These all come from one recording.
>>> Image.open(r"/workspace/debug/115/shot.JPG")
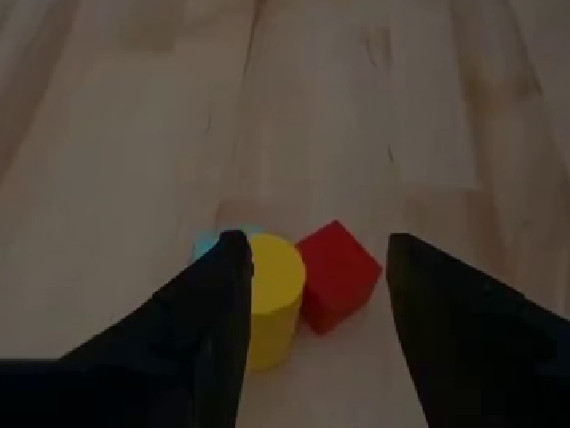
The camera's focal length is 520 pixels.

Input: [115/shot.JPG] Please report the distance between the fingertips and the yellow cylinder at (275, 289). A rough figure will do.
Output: Approximately 6 centimeters
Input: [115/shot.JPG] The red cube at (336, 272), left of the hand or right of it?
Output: Right
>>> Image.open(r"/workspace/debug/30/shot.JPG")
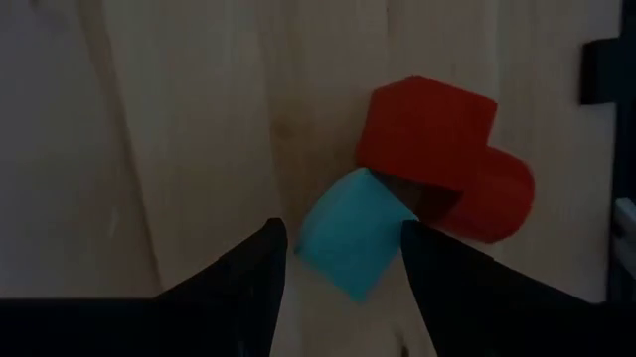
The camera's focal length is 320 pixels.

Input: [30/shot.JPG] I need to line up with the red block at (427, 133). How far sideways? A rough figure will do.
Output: Right: 2 centimeters
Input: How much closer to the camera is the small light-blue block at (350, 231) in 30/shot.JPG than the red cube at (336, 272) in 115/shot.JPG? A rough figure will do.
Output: 10 centimeters
